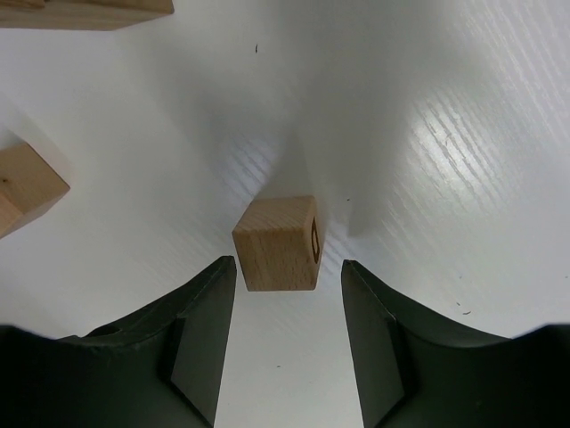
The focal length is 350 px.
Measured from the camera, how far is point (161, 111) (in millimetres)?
149

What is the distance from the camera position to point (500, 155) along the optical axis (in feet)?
0.436

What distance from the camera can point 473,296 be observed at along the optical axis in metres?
0.164

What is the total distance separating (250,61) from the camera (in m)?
0.134

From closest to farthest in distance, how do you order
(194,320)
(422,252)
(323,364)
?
1. (194,320)
2. (422,252)
3. (323,364)

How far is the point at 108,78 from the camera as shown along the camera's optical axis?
14.7 cm

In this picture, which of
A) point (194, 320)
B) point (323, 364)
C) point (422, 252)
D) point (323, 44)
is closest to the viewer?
point (194, 320)

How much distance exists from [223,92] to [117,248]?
107mm

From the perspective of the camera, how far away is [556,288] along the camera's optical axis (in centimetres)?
15.4

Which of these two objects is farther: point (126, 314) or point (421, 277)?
point (126, 314)

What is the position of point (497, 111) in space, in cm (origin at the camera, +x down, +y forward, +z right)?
(-3.9, 12.6, 7.5)

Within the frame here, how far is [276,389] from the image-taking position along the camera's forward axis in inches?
8.71

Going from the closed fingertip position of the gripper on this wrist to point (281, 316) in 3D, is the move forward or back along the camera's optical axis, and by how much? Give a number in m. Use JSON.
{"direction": "forward", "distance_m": 0.043}

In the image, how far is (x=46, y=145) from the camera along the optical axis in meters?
0.168

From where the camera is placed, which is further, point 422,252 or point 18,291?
point 18,291

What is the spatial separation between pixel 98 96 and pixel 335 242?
123mm

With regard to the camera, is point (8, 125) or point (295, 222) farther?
point (8, 125)

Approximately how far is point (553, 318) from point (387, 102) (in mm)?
128

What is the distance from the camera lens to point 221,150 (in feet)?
0.501

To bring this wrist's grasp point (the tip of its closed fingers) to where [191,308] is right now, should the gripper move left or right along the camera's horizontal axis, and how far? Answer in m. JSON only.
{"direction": "left", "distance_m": 0.023}

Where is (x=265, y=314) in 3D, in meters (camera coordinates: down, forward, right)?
(0.053, 0.193, -0.014)

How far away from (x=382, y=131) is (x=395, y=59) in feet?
0.086

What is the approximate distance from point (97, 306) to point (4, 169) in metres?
0.098

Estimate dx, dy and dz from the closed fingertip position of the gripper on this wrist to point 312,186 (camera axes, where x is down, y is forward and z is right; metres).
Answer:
(-0.035, 0.004, 0.012)

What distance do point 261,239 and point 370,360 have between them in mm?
61

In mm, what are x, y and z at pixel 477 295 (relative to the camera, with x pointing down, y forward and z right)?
(36, 163, 87)

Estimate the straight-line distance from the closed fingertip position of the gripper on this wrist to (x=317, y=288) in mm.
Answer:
36
